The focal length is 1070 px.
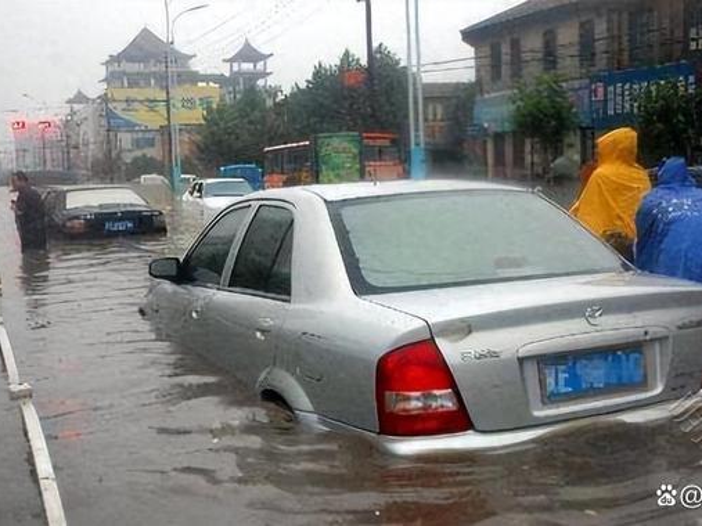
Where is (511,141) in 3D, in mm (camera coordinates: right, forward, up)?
(4564, 30300, 3443)

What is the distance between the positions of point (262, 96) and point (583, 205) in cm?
4001

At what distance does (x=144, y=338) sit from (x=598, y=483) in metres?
4.10

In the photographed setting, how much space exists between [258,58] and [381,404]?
44.6 meters

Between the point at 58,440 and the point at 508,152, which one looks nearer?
the point at 58,440

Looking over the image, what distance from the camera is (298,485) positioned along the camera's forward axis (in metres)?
3.67

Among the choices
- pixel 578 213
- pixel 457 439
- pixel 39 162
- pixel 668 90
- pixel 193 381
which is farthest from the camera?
pixel 39 162

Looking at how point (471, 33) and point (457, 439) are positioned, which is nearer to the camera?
point (457, 439)

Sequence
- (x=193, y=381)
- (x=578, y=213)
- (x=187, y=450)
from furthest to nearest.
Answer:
1. (x=578, y=213)
2. (x=193, y=381)
3. (x=187, y=450)

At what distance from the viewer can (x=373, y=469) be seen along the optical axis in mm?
3527

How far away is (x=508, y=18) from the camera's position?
30582mm

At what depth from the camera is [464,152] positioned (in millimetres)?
28327

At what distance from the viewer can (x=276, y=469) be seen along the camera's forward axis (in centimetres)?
384

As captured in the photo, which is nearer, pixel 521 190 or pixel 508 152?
pixel 521 190

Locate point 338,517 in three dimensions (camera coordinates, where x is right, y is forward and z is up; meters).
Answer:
(-0.04, 3.37, -0.80)

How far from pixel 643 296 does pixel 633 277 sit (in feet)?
1.40

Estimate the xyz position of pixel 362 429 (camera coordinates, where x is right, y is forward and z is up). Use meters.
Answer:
(0.04, 3.51, -0.55)

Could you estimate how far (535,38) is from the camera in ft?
99.5

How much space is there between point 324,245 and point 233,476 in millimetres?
931

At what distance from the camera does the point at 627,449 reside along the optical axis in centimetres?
354

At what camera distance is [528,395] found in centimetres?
340

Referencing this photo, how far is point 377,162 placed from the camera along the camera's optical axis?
28.8 m

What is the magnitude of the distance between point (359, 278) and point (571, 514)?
1.16 metres
